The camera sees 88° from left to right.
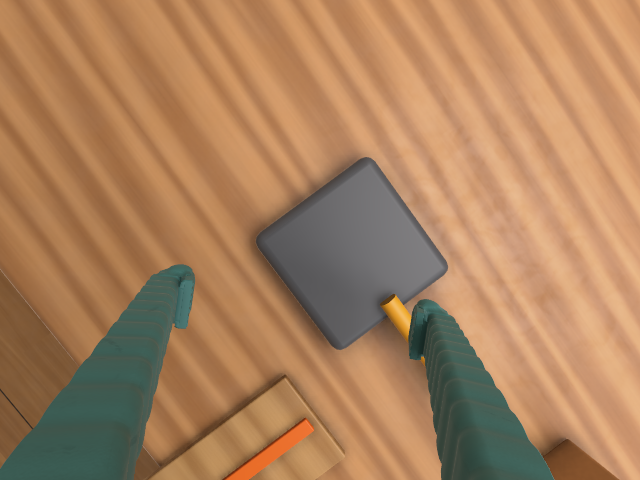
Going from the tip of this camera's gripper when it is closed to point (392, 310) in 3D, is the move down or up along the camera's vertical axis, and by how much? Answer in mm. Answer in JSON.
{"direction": "down", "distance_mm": 26}

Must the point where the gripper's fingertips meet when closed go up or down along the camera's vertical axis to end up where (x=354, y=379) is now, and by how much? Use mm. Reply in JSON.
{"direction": "down", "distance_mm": 133}

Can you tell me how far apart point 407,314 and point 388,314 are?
0.023m

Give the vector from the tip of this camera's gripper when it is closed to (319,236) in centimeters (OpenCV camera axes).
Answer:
(1.4, -6.5, 11.9)

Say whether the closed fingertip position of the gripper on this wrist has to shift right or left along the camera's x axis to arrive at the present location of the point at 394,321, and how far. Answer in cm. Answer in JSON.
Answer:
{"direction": "right", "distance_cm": 10.8}

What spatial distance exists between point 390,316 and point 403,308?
0.019m

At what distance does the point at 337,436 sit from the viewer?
46.1 cm

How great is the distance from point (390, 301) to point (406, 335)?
4.8 centimetres

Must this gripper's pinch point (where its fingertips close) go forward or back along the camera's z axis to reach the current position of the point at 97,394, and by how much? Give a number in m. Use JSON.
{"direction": "back", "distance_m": 0.206}

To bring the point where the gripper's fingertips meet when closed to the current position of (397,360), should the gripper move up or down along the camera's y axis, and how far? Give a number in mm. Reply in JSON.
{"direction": "down", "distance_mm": 107}

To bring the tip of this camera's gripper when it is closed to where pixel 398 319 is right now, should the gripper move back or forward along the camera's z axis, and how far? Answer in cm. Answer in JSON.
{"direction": "forward", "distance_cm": 11.0}

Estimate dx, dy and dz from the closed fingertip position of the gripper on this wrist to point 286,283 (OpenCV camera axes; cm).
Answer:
(-2.8, -0.5, 12.6)

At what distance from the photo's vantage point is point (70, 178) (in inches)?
17.04

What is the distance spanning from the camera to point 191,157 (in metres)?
0.439

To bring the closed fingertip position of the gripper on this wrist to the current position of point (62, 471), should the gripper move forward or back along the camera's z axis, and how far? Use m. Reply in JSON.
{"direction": "back", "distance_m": 0.232}

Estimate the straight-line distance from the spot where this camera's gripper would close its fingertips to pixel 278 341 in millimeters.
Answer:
180

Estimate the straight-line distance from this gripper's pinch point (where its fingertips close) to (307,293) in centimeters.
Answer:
12.2

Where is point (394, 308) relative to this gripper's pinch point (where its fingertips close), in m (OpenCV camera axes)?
(0.106, 0.023, 0.109)

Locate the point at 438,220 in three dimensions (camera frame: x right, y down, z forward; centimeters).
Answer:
(16.4, -2.7, 45.6)

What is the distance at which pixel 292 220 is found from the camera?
1.359 feet
